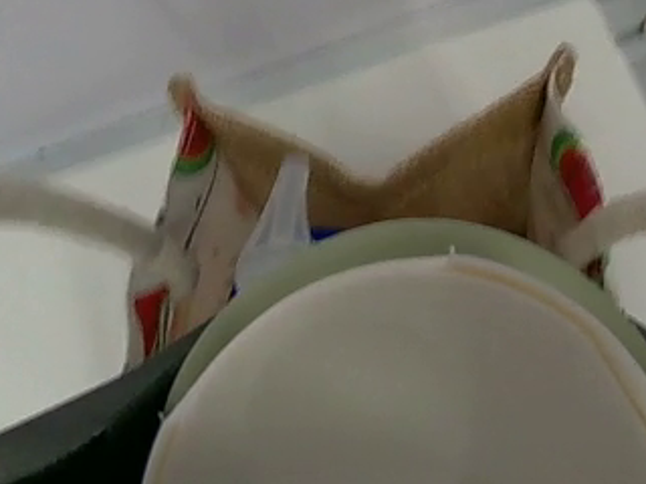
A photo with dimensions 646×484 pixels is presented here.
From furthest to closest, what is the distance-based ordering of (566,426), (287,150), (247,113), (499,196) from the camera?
1. (247,113)
2. (499,196)
3. (287,150)
4. (566,426)

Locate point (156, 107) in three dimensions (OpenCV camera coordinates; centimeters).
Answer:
(-8.5, -7.0, 42.7)

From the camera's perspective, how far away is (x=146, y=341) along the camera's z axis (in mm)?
230

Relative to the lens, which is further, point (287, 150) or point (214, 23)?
point (214, 23)

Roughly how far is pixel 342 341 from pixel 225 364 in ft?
0.04

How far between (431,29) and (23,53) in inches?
7.82

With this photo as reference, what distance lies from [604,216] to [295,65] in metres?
0.26

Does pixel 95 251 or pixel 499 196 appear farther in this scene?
pixel 95 251

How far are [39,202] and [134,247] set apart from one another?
0.04m

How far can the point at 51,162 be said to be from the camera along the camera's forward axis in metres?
0.43

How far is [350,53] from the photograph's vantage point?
0.42 meters

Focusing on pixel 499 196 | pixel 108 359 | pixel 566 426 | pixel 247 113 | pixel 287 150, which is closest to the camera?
pixel 566 426

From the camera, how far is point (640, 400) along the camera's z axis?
0.251 ft

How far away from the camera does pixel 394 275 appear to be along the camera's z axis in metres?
0.08

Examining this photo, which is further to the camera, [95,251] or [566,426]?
[95,251]

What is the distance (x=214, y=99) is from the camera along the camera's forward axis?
16.90 inches

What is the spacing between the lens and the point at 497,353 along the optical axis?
0.256ft

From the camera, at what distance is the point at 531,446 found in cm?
7.6

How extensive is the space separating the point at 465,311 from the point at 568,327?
0.035 feet

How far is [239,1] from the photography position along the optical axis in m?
0.38

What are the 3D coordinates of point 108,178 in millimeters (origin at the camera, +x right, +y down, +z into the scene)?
(-104, -31, 406)

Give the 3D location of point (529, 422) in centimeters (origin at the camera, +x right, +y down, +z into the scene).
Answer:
(2.1, 1.8, 7.7)

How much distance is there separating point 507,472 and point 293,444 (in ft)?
0.07
